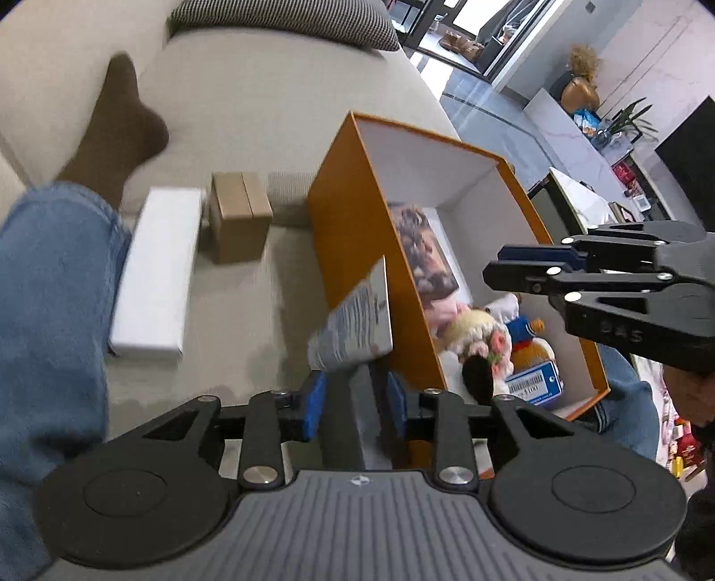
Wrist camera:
Guess how far the spot at pixel column 203, row 387 is from the lens. Use a full sentence. The z-distance from the camera to the spot at pixel column 203, row 387 is 22.5 centimeters.
Which is more close to camera, the spot at pixel column 289, row 407 or the spot at pixel column 548, row 81? Use a full sentence. Between the spot at pixel column 289, row 407 and the spot at pixel column 548, row 81, the lens is nearest to the spot at pixel column 289, row 407.
is the spot at pixel column 500, row 335 further away than 60 centimeters from cam
Answer yes or no. No
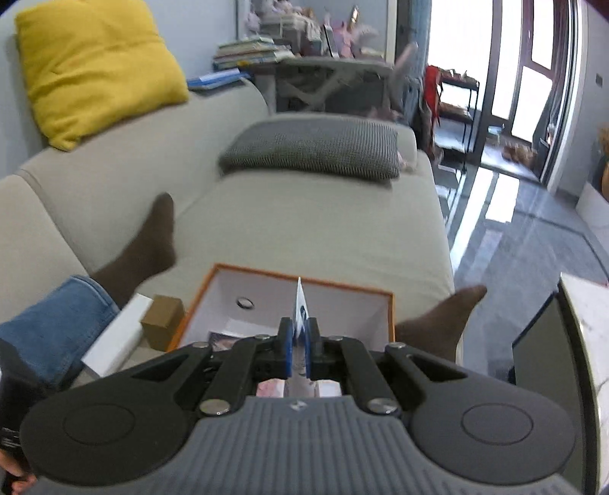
Guess how far the spot at pixel column 105, row 72 is from the lens. Use a full sentence. The z-distance from the camera to the spot at pixel column 105, row 72 is 42.6 centimeters.
Which is more close to camera, the spot at pixel column 176, row 202 or the spot at pixel column 476, row 224? Use a full sentence. Between the spot at pixel column 176, row 202 and the spot at pixel column 476, row 224, the lens is nearest to the spot at pixel column 176, row 202.
is the spot at pixel column 434, row 279 further away than 80 centimeters from cam
Answer yes or no. No
